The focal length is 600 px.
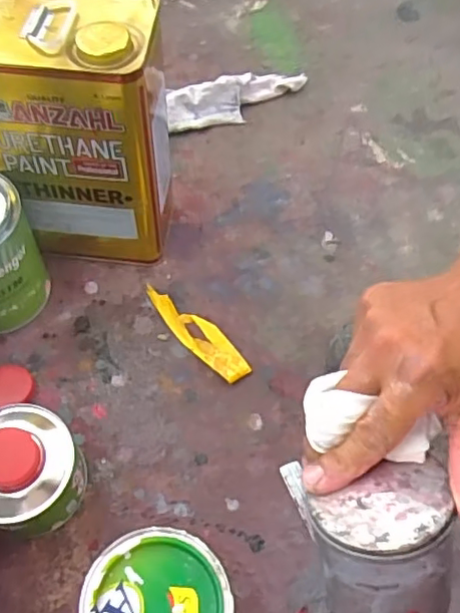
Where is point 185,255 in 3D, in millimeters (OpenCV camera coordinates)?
(-51, -57, 689)

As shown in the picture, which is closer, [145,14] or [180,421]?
[145,14]

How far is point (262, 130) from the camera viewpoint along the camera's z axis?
793mm

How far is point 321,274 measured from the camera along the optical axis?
67.5 centimetres

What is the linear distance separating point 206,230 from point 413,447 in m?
0.42

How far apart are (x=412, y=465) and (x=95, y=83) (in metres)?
0.36

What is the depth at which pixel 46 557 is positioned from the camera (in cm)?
51.1

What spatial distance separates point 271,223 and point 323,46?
330 millimetres

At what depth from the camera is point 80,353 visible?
2.027ft

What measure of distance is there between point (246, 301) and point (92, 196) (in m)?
0.19

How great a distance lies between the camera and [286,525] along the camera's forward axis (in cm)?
53.7

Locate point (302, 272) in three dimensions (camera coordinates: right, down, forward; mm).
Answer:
(79, -37, 675)

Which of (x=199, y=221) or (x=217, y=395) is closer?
(x=217, y=395)

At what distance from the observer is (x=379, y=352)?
0.33 metres

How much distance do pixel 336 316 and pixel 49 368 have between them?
30.6cm

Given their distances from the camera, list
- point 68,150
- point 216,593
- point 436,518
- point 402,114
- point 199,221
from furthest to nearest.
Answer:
point 402,114 > point 199,221 > point 68,150 > point 216,593 > point 436,518

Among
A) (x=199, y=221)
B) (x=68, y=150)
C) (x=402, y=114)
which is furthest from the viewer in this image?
(x=402, y=114)

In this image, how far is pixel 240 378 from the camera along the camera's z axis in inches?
23.54

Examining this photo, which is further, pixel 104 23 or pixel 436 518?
pixel 104 23

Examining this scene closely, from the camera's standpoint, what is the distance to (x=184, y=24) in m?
0.92

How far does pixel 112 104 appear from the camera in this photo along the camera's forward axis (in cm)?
49.1

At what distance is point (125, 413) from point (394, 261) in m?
0.34

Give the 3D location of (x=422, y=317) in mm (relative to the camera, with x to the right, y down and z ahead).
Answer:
(104, 7, 333)
